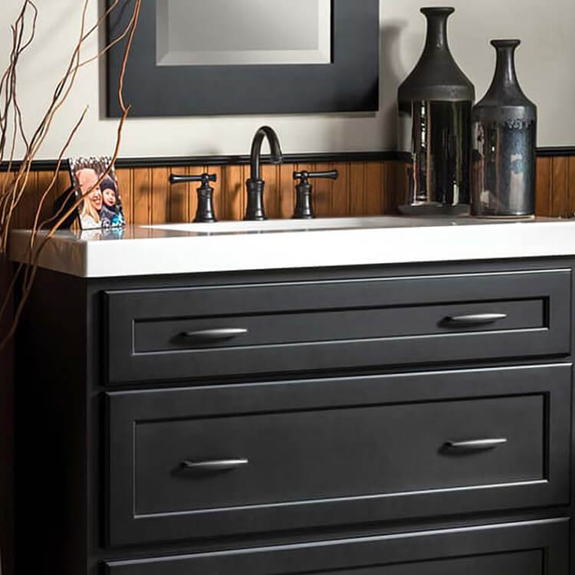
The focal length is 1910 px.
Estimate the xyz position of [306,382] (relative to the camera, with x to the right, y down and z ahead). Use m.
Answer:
(0.04, 0.18, 3.62)

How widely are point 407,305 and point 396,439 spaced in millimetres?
263

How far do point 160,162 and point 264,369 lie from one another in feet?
2.62

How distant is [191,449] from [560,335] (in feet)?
2.69

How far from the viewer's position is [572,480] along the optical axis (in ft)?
12.8

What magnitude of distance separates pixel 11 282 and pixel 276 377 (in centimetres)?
68

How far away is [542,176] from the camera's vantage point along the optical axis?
15.3ft

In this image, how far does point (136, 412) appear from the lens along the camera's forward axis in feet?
11.4

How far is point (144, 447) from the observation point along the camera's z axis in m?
3.50

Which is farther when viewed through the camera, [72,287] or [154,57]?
[154,57]

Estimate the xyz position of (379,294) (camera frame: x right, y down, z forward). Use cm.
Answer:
(18, 1, 367)

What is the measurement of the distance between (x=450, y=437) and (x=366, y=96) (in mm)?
986

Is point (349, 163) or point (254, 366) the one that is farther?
point (349, 163)

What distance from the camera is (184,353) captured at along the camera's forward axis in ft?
11.5

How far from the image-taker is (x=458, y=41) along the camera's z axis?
451 cm

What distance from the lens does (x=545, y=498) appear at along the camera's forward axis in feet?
12.7

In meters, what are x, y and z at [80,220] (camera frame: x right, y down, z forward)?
(-0.42, -0.14, 3.88)

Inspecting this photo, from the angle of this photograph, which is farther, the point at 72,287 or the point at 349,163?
the point at 349,163

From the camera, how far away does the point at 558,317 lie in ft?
12.6

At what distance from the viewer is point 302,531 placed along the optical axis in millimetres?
3680

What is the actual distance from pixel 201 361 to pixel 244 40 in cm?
100
